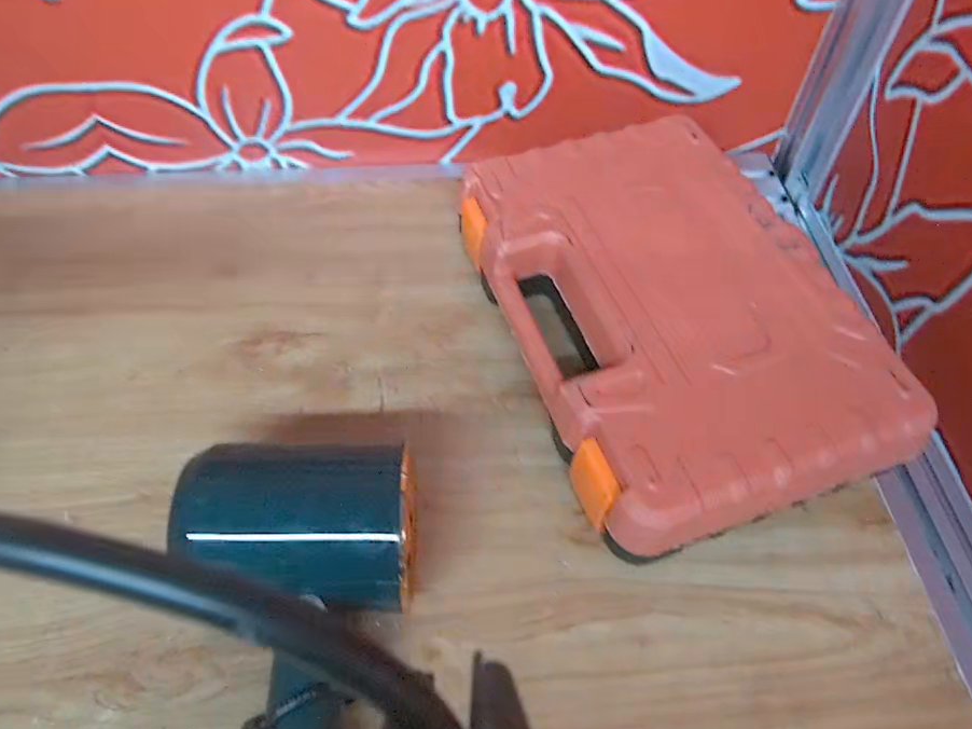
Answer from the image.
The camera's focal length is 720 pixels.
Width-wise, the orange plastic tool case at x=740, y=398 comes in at 193 mm.
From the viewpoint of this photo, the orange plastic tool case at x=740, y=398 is 388 mm away.
